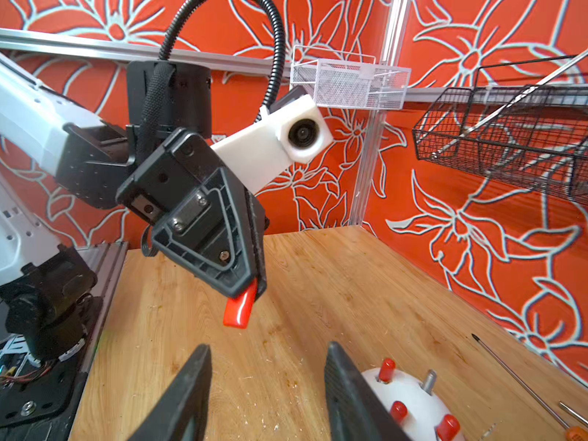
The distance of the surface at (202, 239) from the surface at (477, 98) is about 60.4 centimetres.
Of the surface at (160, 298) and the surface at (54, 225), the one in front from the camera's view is the surface at (160, 298).
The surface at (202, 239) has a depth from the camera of 15.4 centimetres.
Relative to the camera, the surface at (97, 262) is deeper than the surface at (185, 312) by 8.7 centimetres.
